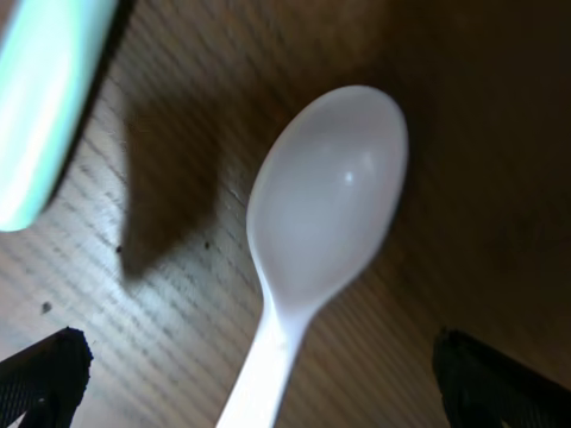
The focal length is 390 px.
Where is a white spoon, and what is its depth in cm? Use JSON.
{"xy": [327, 189], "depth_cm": 9.2}
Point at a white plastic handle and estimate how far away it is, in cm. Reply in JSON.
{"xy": [252, 404], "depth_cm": 12.5}
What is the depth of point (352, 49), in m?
0.08
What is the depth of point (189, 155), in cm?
9.5
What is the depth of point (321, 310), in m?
0.11
